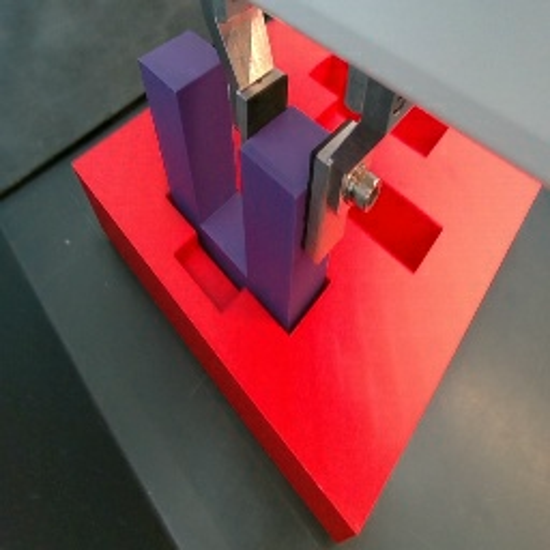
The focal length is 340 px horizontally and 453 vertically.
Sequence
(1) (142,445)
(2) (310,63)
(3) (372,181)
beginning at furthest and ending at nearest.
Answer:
(2) (310,63), (1) (142,445), (3) (372,181)

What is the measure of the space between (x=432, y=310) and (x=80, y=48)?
332mm

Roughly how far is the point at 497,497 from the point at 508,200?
12.9 centimetres

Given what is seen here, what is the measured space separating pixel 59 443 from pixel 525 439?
25.3cm

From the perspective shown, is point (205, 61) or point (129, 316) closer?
point (205, 61)

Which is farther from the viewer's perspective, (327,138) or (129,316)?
(129,316)

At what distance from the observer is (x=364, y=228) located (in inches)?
9.64

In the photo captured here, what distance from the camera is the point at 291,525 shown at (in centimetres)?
17.8

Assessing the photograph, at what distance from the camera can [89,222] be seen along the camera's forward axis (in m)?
0.271

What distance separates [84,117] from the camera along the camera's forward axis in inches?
12.13

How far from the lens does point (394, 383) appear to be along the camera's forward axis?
6.15 inches

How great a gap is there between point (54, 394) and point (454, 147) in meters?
0.270

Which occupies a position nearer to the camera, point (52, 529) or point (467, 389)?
point (52, 529)

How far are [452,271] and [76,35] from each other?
0.338 m

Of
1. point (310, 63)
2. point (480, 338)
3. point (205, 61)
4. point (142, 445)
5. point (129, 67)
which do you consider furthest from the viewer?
point (129, 67)

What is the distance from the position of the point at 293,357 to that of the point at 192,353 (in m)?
0.085

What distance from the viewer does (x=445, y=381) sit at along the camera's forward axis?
211mm

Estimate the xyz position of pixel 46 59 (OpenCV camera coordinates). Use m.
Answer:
(-0.193, -0.142, 0.289)

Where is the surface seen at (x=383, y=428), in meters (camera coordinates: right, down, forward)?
(0.051, 0.050, 0.148)

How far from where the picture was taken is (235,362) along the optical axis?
162mm

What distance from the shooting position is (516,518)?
178 millimetres

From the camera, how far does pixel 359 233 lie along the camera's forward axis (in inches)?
7.66

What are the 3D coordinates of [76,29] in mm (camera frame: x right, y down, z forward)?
(-172, -167, 299)
